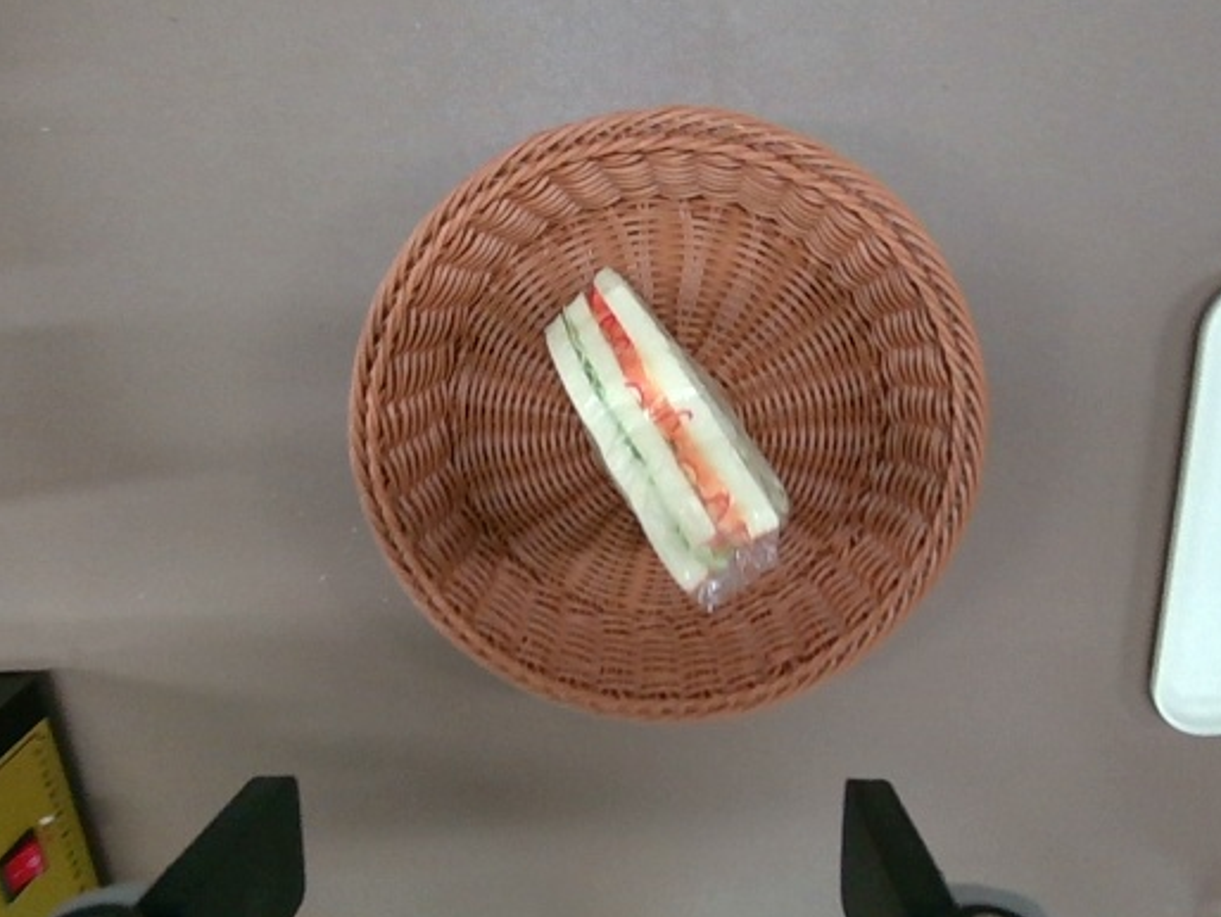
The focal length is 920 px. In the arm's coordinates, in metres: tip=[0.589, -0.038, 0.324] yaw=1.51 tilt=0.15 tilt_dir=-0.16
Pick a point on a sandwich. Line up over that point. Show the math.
Sandwich: pixel (663, 440)
Spot straight below the gripper: (623, 444)
Offset right in the picture ≈ 0.017 m
Offset up in the picture ≈ 0.003 m
Picture right, in the arm's axes = (cos(yaw), sin(yaw)) = (cos(1.51), sin(1.51)) = (0.061, 0.998)
Picture up, in the arm's axes = (-sin(yaw), cos(yaw)) = (-0.998, 0.061)
Move = offset right · picture right + offset up · picture up = 0.017 · (0.061, 0.998) + 0.003 · (-0.998, 0.061) = (-0.002, 0.017) m
New position = tip + move = (0.589, -0.038) + (-0.002, 0.017) = (0.587, -0.021) m
Distance to move = √((-0.002)² + 0.017²) = 0.017 m
Already lined up (within 0.02 m)? 0.017 < 0.02, so yes
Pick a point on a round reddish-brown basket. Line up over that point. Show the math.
Round reddish-brown basket: pixel (440, 509)
Spot straight below the gripper: (623, 444)
Offset right in the picture ≈ -0.095 m
Offset up in the picture ≈ -0.050 m
Picture right, in the arm's axes = (cos(yaw), sin(yaw)) = (cos(1.51), sin(1.51)) = (0.061, 0.998)
Picture up, in the arm's axes = (-sin(yaw), cos(yaw)) = (-0.998, 0.061)
Move = offset right · picture right + offset up · picture up = -0.095 · (0.061, 0.998) + (-0.050) · (-0.998, 0.061) = (0.044, -0.098) m
New position = tip + move = (0.589, -0.038) + (0.044, -0.098) = (0.633, -0.136) m
Distance to move = √(0.044² + (-0.098)²) = 0.107 m
Already lined up (within 0.02 m)? 0.107 ≥ 0.02, so no
